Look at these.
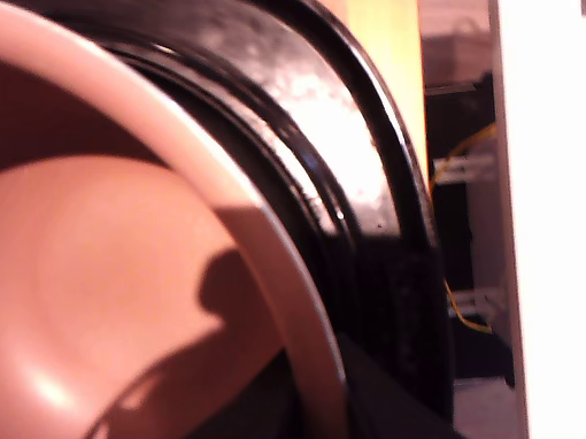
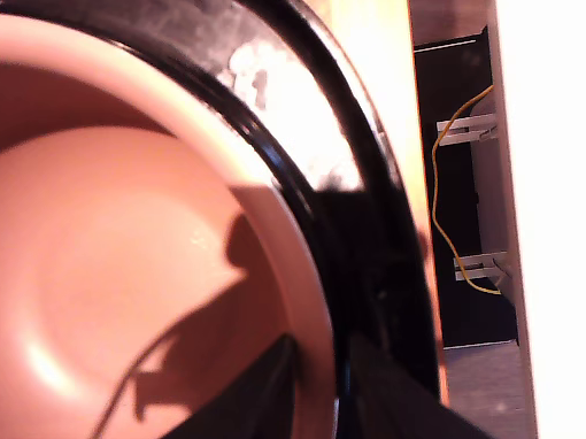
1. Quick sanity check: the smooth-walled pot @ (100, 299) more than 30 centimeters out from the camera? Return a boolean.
False
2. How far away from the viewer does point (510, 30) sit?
Around 21.5 centimeters.
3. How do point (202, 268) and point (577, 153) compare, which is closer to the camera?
Point (202, 268).
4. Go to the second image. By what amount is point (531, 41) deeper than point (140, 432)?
Around 5.3 centimeters.
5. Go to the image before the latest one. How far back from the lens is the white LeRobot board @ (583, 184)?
Around 23.6 centimeters.
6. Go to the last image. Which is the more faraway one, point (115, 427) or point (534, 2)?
Point (534, 2).
